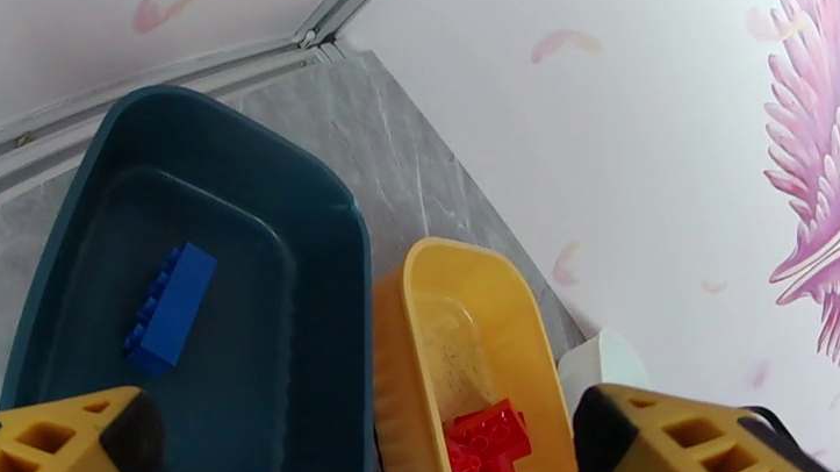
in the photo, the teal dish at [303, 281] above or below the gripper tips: above
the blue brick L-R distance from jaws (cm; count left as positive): 9.6
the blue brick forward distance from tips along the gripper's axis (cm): 10.2
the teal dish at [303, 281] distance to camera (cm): 30.3
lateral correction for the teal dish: left
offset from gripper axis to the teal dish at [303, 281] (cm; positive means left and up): (4.4, -11.2)
